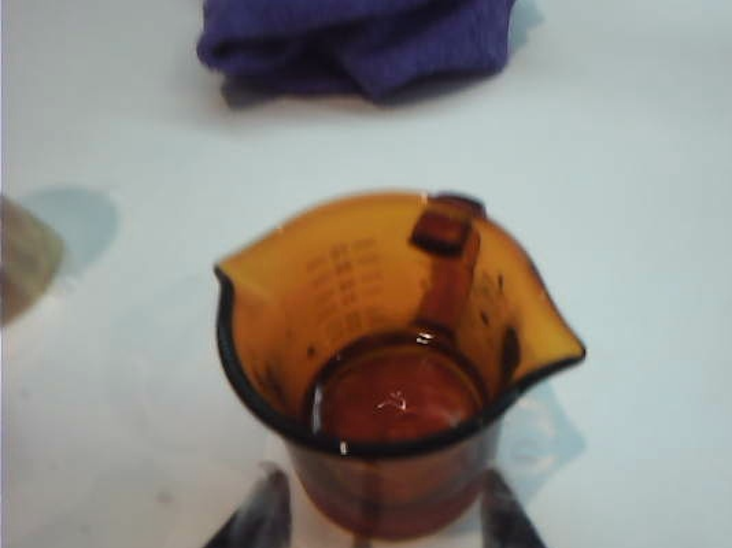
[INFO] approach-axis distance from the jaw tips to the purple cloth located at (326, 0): 178mm.
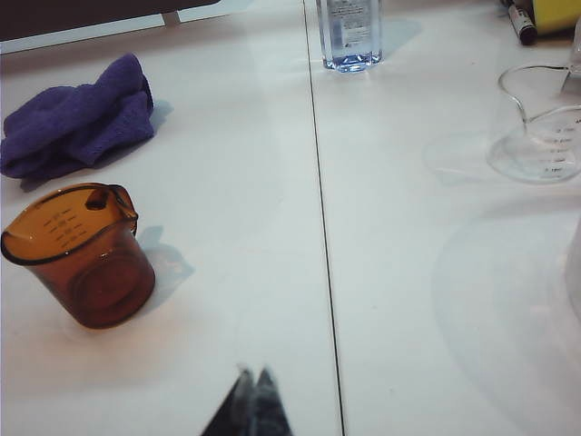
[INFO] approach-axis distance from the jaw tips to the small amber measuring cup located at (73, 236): 133mm.
